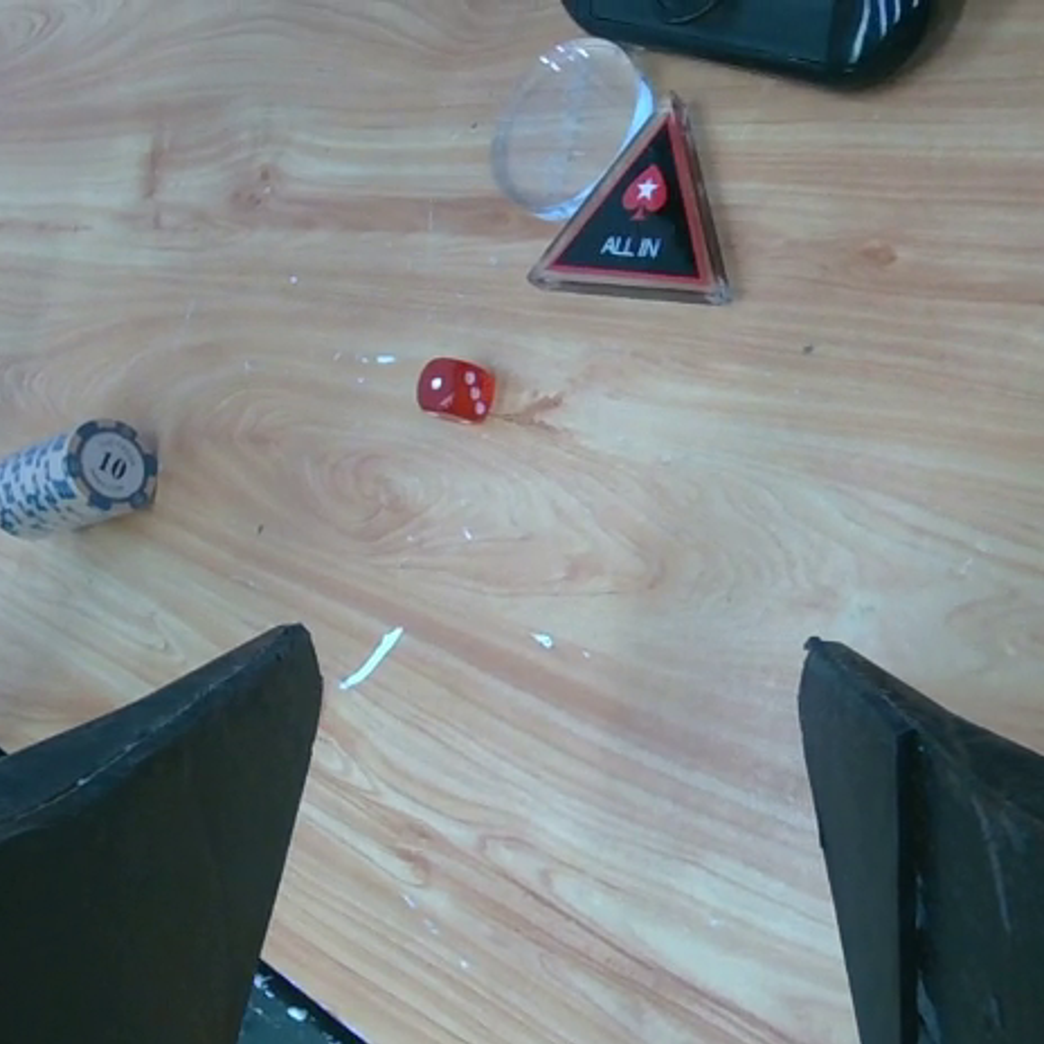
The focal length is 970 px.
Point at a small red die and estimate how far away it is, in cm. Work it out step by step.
Pixel: (453, 383)
Endpoints: (418, 381), (493, 397)
Span in pixels = sqrt((493 - 418)**2 + (397 - 381)**2) = 77 px
Real span ~ 2.4 cm
Distance = focal length * real span / span in pixels = 970 * 2.4 / 77 = 30.2 cm
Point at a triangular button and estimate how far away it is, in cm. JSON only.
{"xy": [633, 248], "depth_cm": 28.2}
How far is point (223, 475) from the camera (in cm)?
38.6
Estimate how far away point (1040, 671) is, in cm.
21.0
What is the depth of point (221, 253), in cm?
41.3
